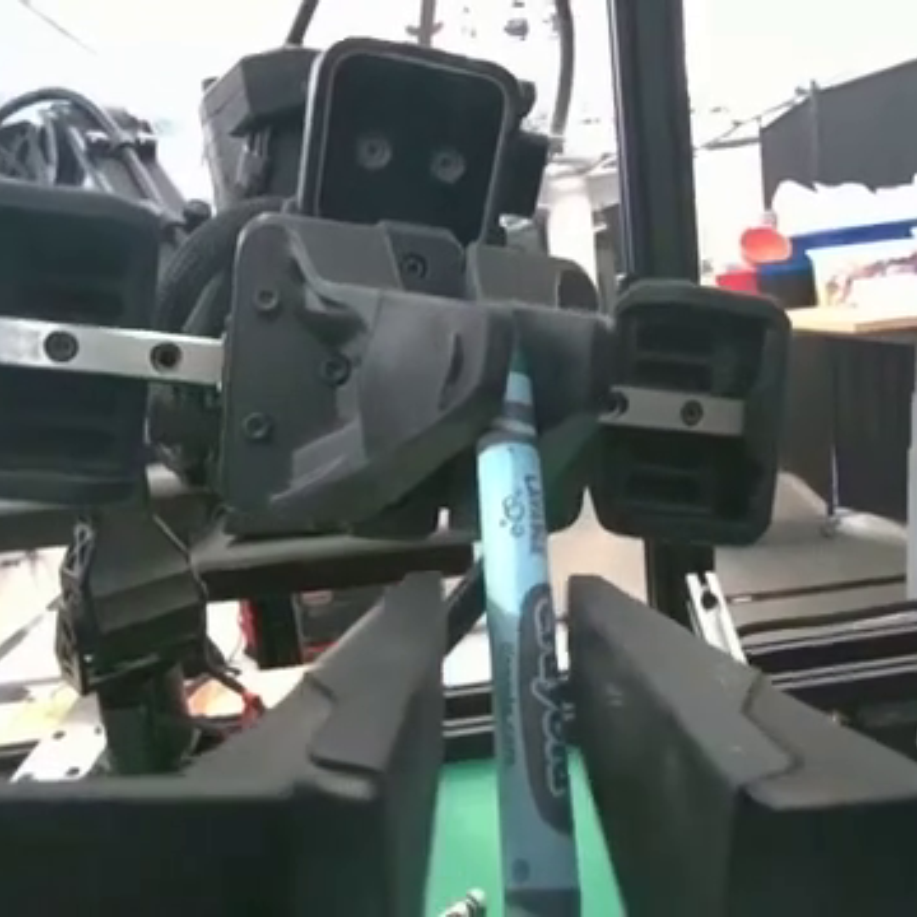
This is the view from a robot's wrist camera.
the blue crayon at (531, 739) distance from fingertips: 0.02 m.
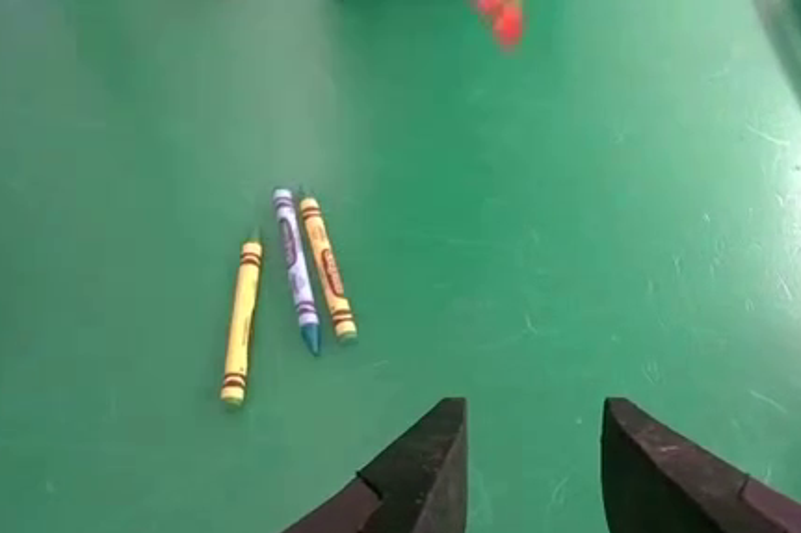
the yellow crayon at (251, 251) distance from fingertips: 0.21 m.
